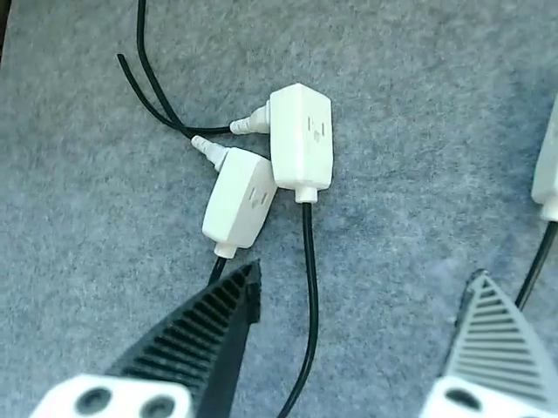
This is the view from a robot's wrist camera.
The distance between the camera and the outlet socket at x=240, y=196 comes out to 186 mm.
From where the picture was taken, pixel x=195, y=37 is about 269 mm away.
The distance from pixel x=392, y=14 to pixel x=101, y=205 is 225 mm.
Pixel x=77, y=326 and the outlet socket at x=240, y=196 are 178 mm apart.
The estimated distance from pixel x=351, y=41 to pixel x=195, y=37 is 111 mm.
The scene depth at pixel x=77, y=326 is 279 mm.
